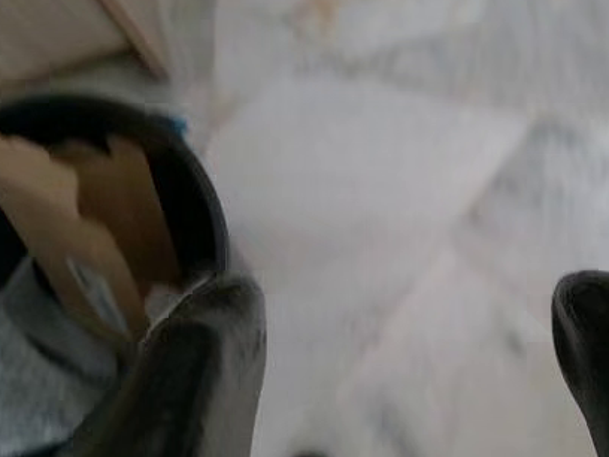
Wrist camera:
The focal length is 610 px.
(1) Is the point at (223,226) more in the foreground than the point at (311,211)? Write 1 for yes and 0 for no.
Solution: 1
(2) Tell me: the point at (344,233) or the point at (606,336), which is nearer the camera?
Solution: the point at (606,336)
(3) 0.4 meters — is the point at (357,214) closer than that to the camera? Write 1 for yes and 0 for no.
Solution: 0
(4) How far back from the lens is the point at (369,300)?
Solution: 0.665 meters
